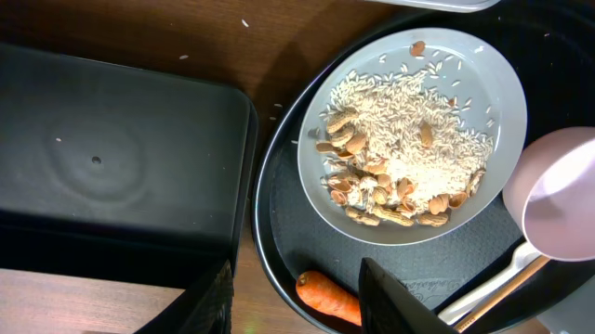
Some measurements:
Would shoving the white plate @ column 490, row 83 rightward bring it closer to the middle of the picture?
No.

To centre the white plate @ column 490, row 83 in the frame, would a right or left pan of the camera help?
Right.

